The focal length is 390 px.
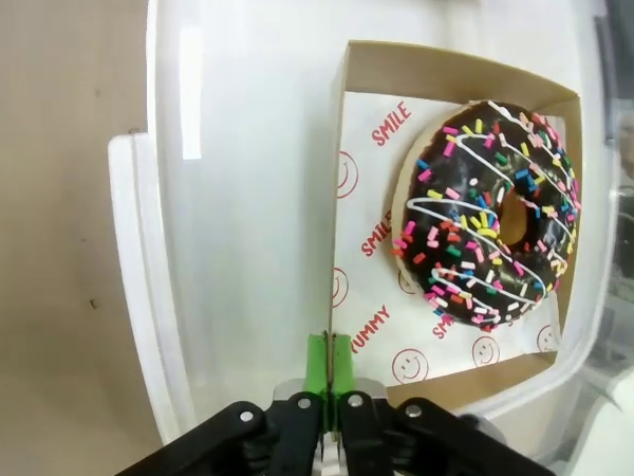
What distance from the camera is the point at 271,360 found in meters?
0.182

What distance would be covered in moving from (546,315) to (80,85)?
26.0 centimetres

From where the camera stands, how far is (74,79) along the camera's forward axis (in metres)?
0.136

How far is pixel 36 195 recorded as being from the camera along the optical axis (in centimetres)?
14.2

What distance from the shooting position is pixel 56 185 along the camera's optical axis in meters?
0.143

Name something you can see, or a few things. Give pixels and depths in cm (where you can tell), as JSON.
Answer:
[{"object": "cardboard holder", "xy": [349, 191], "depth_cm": 15.2}, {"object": "sprinkled chocolate donut", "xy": [487, 212]}]

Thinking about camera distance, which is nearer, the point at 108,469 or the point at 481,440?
the point at 481,440

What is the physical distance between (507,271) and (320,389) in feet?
0.289

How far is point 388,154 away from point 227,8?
0.097 meters

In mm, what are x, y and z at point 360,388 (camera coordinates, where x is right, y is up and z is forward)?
(13, -45, 108)

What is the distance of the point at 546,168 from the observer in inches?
5.38

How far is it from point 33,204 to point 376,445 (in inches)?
6.68

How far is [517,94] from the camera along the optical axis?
0.511ft

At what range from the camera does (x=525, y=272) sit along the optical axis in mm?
142

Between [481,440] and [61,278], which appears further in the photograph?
[61,278]

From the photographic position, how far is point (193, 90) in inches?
6.03

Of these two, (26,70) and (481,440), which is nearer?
(481,440)

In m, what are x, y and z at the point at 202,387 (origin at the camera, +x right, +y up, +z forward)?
(-0.057, -0.074, 0.177)
